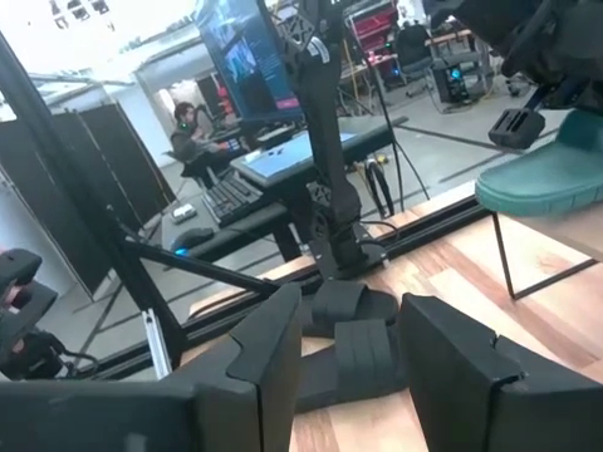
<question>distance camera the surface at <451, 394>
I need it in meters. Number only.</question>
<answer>0.072</answer>
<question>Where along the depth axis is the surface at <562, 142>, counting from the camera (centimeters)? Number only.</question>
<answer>43.6</answer>
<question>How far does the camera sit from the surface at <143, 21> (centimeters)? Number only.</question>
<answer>450.8</answer>
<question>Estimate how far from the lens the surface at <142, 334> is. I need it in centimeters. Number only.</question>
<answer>289.5</answer>
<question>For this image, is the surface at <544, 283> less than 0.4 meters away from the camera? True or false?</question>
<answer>false</answer>
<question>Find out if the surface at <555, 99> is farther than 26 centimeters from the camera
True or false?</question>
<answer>true</answer>
